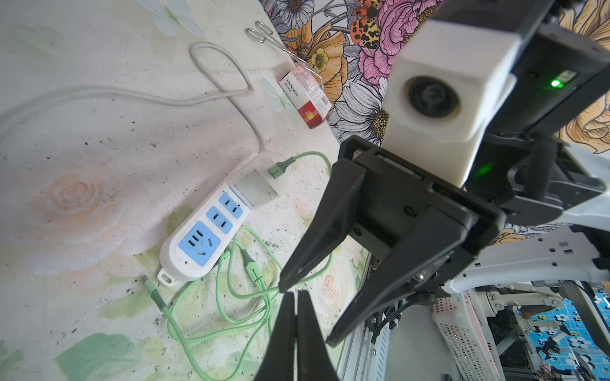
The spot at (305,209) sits 0.43 m from the camera.
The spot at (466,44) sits 0.07 m from the camera.
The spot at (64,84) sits 0.22 m from the camera.
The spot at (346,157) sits 0.15 m from the camera.
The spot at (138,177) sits 0.24 m from the camera.
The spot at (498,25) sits 0.07 m from the camera.
